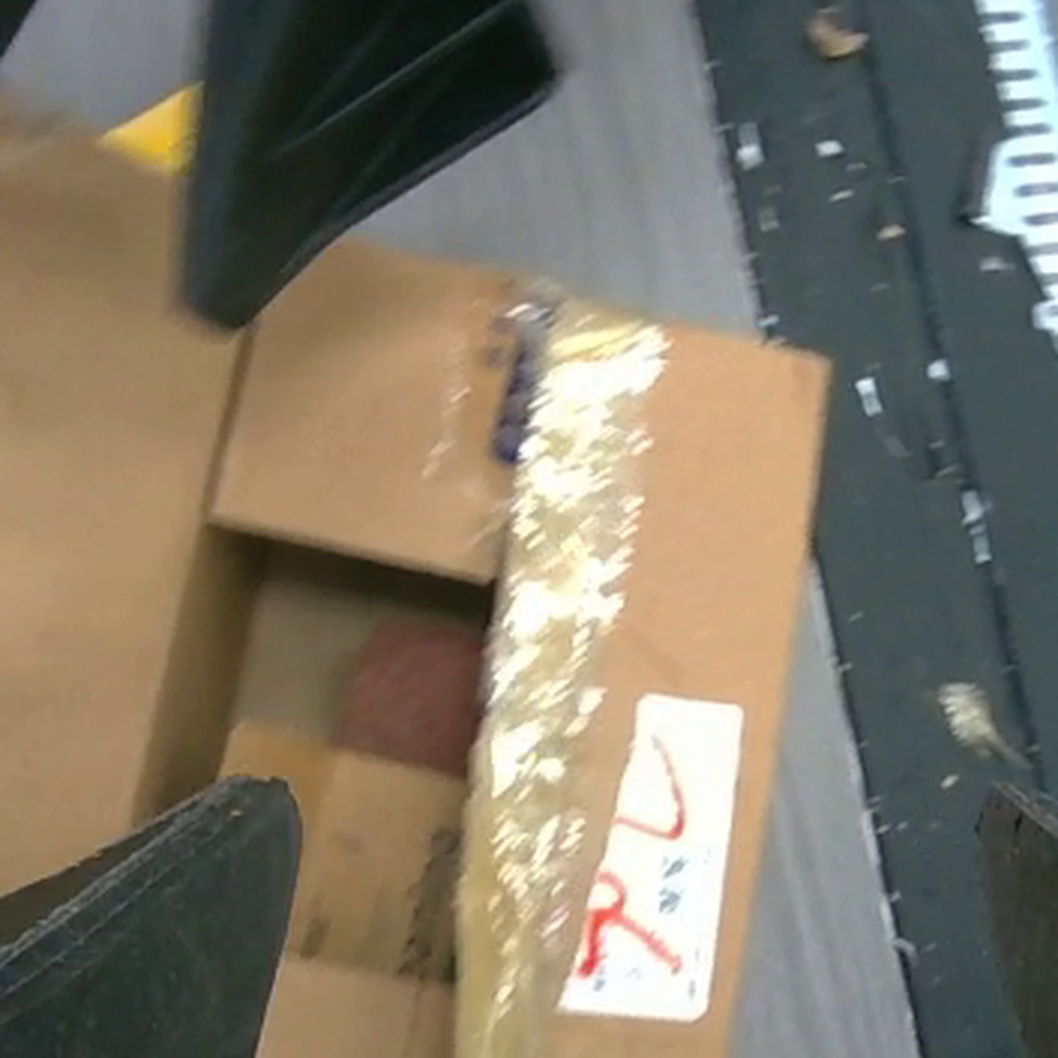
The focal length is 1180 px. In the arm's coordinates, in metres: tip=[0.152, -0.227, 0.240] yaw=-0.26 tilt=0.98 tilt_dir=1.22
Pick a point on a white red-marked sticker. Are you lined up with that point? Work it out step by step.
White red-marked sticker: at (648, 939)
Going straight down, the gripper lands at: (571, 795)
Error right in the image ≈ 0.018 m
Error up in the image ≈ -0.034 m
Image right, in the arm's axes = (cos(yaw), sin(yaw)) = (cos(-0.26), sin(-0.26)) = (0.966, -0.257)
Image up, in the arm's axes = (-sin(yaw), cos(yaw)) = (0.257, 0.966)
Move = error right * image right + error up * image up = 0.018 * (0.966, -0.257) + (-0.034) * (0.257, 0.966) = (0.009, -0.037) m
Goal = tip + move = (0.152, -0.227) + (0.009, -0.037) = (0.161, -0.264) m
Length of the move = sqrt(0.009^2 + (-0.037)^2) = 0.038 m
Lined up (within 0.02 m)? 0.038 >= 0.02, so no
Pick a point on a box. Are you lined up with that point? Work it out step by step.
Box: at (115, 552)
Going straight down, the gripper lands at: (571, 795)
Error right in the image ≈ -0.105 m
Error up in the image ≈ 0.056 m
Image right, in the arm's axes = (cos(yaw), sin(yaw)) = (cos(-0.26), sin(-0.26)) = (0.966, -0.257)
Image up, in the arm's axes = (-sin(yaw), cos(yaw)) = (0.257, 0.966)
Move = error right * image right + error up * image up = -0.105 * (0.966, -0.257) + 0.056 * (0.257, 0.966) = (-0.087, 0.081) m
Goal = tip + move = (0.152, -0.227) + (-0.087, 0.081) = (0.065, -0.146) m
Length of the move = sqrt((-0.087)^2 + 0.081^2) = 0.119 m
Lined up (within 0.02 m)? 0.119 >= 0.02, so no
